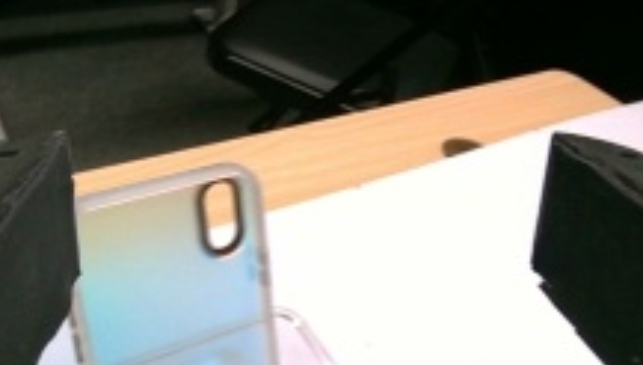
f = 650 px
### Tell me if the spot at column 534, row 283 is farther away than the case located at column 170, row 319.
Yep

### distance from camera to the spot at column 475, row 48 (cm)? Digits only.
156.4

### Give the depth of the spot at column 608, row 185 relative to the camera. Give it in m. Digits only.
0.093

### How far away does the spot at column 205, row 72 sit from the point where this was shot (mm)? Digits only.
1778

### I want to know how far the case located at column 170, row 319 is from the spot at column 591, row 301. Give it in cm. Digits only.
15.9

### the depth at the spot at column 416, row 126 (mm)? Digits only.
581

